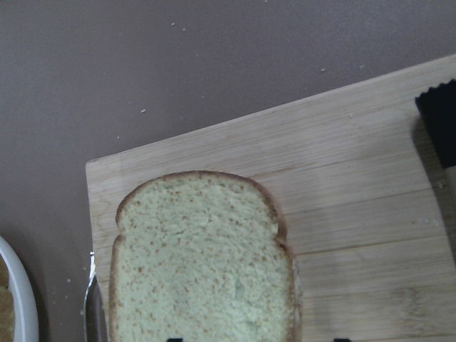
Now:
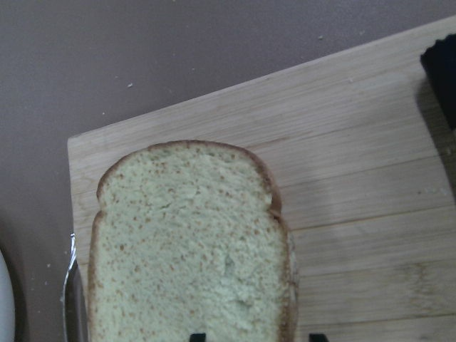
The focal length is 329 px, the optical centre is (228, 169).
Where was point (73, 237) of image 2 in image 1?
[92, 255]
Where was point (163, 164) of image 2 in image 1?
[177, 193]
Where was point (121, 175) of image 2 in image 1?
[138, 202]
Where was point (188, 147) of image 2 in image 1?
[200, 177]
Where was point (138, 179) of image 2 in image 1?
[154, 206]
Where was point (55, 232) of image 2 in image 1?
[74, 249]
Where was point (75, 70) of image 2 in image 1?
[90, 95]
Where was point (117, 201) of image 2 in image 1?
[134, 226]
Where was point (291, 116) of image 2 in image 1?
[296, 147]
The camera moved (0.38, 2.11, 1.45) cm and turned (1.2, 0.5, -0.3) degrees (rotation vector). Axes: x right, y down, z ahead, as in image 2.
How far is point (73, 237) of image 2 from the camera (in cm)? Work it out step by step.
Same point in image 1: (92, 255)
Lens distortion: small
Without the rotation = (92, 255) rotated by (-1.2, -0.5, 0.3) degrees = (87, 262)
Disparity in y = 262 - 237 = 25 px
Pixels from centre = 262 - 169 = 93 px
Depth = (focal length × move down - pixels from centre × move ahead) / disparity = (329 × 2.11 - 93 × 1.45) / 25 = (694.19 - 134.85) / 25 = 559.34 / 25 = 22.4 cm
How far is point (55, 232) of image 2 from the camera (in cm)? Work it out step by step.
Same point in image 1: (74, 249)
Lens distortion: small
Without the rotation = (74, 249) rotated by (-1.2, -0.5, 0.3) degrees = (69, 256)
Disparity in y = 256 - 232 = 24 px
Pixels from centre = 256 - 169 = 87 px
Depth = (focal length × move down - pixels from centre × move ahead) / disparity = (329 × 2.11 - 87 × 1.45) / 24 = (694.19 - 126.15) / 24 = 568.04 / 24 = 23.7 cm
